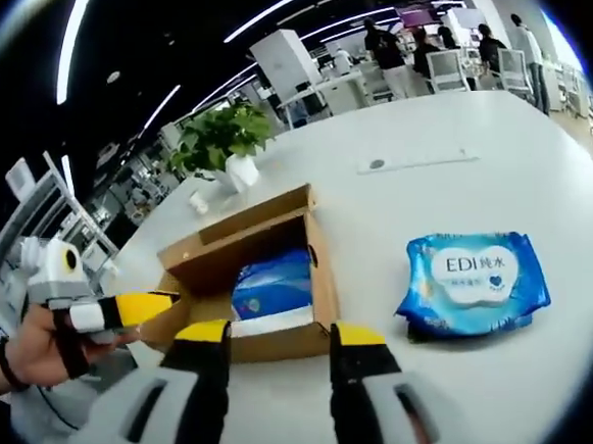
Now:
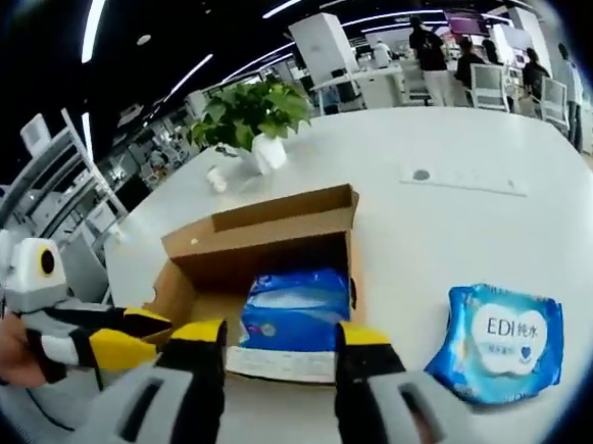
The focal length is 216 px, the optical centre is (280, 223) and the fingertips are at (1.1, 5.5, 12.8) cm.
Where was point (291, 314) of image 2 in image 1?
[270, 288]
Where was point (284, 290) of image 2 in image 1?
[263, 273]
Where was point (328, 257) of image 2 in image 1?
[294, 240]
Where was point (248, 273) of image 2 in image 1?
[234, 269]
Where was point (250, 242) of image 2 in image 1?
[231, 241]
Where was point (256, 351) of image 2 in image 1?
[245, 321]
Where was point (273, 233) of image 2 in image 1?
[249, 232]
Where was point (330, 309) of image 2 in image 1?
[300, 276]
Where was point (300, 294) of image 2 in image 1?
[276, 273]
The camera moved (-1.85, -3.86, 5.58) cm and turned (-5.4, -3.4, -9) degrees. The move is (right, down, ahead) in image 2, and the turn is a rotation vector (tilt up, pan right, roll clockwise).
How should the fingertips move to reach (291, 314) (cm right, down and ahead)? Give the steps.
In image 1: (270, 288)
Lens distortion: too large to triangulate
Estimated depth ≈ 20.0 cm
Right of the camera ≈ 1.1 cm
Down from the camera ≈ 9.1 cm
From the fingertips = (right, down, depth) - fingertips = (1.1, 9.1, 20.0) - (1.1, 5.5, 12.8) = (0.0, 3.6, 7.2) cm
Would the fingertips close on that exact spot? no
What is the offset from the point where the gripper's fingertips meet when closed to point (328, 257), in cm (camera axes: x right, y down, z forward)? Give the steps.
In image 1: (294, 240)
Lens distortion: small
Corrected for the turn = (294, 240) rotated by (5.4, 3.4, 9) degrees = (306, 223)
Shift in y = 223 - 257 = -34 px
Pixels from centre = 223 - 223 = 0 px
Depth = (focal length · move down - pixels from centre · move ahead) / shift = (216 · (-3.86) - 0 · 5.58) / (-34) = (-833.76 - 0) / (-34) = -833.76 / (-34) = 24.5 cm
Right of the camera ≈ 5.6 cm
Down from the camera ≈ 4.0 cm
From the fingertips = (right, down, depth) - fingertips = (5.6, 4.0, 24.5) - (1.1, 5.5, 12.8) = (4.5, -1.5, 11.7) cm
Would the fingertips close on that exact spot? no
